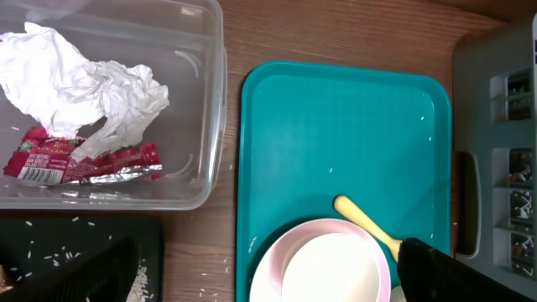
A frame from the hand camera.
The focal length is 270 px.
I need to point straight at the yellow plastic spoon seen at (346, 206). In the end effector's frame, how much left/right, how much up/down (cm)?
10.0 cm to the right, then 14.9 cm down
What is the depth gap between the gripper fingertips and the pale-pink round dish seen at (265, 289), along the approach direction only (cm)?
15.2 cm
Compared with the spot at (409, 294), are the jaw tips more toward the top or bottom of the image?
Top
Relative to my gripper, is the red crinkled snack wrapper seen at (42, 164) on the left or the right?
Left
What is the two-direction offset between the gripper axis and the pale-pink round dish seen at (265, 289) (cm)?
0.5 cm to the left, then 22.4 cm down
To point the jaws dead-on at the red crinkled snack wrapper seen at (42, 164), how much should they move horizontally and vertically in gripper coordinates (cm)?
21.5 cm to the left, then 5.0 cm down
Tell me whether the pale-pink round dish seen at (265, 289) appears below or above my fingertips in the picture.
Below
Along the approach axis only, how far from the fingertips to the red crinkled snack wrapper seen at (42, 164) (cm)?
15.3 cm
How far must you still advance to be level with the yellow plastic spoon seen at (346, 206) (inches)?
8.6 in
